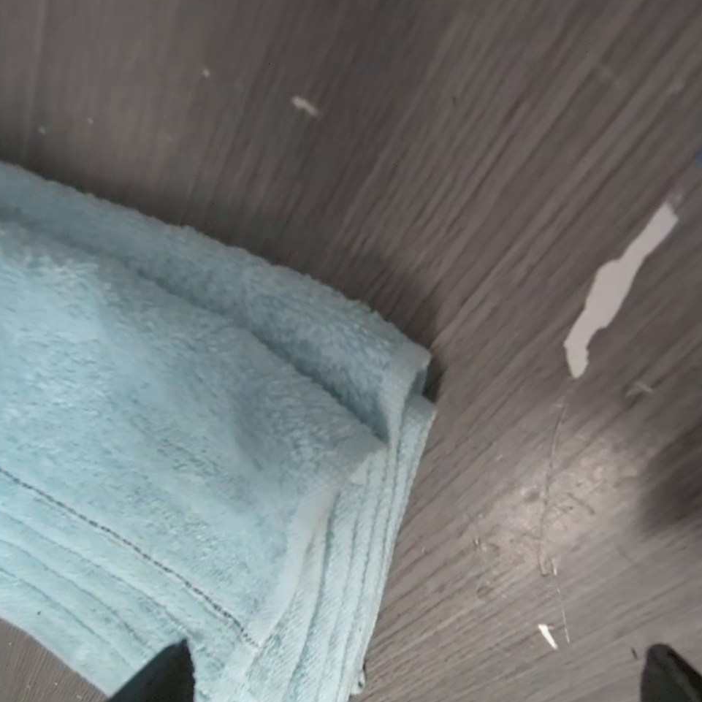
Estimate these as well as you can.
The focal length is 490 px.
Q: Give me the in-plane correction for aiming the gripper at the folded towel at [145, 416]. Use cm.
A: 7.2 left / 2.6 up
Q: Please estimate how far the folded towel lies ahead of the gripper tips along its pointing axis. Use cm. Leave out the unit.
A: 4.6
